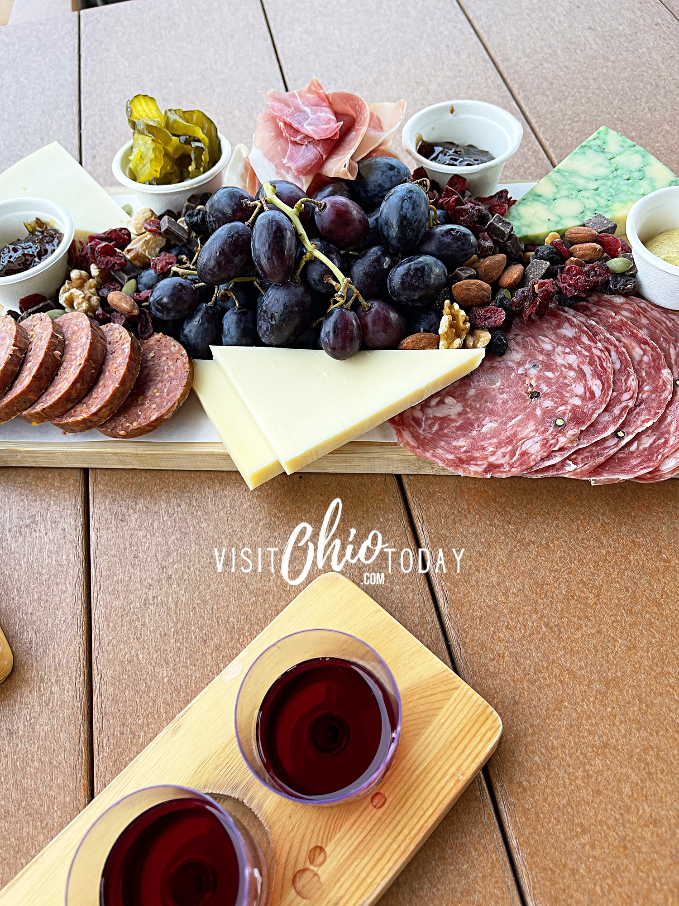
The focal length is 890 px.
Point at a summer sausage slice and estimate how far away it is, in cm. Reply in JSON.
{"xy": [70, 368], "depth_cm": 40.4}
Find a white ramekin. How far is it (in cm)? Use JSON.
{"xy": [174, 189], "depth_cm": 45.7}
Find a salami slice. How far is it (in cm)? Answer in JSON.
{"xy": [514, 402], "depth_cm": 40.6}
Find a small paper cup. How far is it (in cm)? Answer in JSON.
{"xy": [466, 132], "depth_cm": 48.8}
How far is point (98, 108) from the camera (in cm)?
60.0
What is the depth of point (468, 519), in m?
0.398
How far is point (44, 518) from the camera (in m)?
0.409
